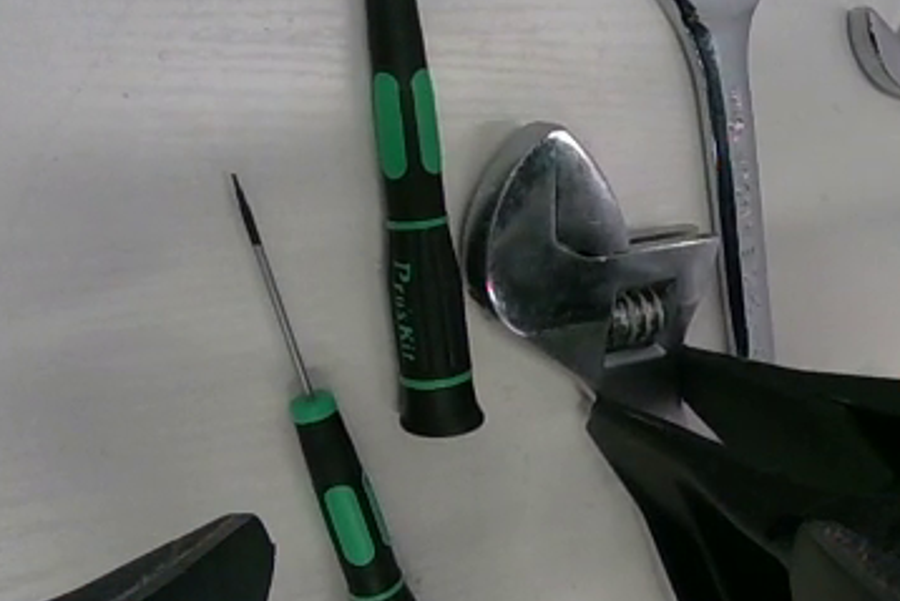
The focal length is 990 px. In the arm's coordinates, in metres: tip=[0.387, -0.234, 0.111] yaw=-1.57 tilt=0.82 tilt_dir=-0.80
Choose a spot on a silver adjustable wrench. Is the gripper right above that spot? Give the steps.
Silver adjustable wrench: pixel (559, 257)
Where the gripper would land: (314, 406)
Gap right in the image: about 0.058 m
Gap up in the image: about 0.026 m
Image right, in the arm's axes = (cos(yaw), sin(yaw)) = (cos(-1.57), sin(-1.57)) = (0.001, -1.000)
Image up, in the arm's axes = (-sin(yaw), cos(yaw)) = (1.000, 0.001)
Move = gap right * image right + gap up * image up = 0.058 * (0.001, -1.000) + 0.026 * (1.000, 0.001) = (0.026, -0.058) m
Goal = tip + move = (0.387, -0.234) + (0.026, -0.058) = (0.413, -0.292) m
Distance to move = sqrt(0.026^2 + (-0.058)^2) = 0.064 m
Lined up (within 0.02 m)? 0.064 >= 0.02, so no
